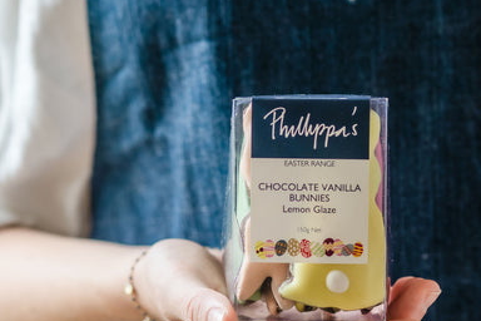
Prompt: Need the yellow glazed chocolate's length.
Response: ~9.5 centimeters

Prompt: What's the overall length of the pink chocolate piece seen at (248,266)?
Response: ~10.0 centimeters

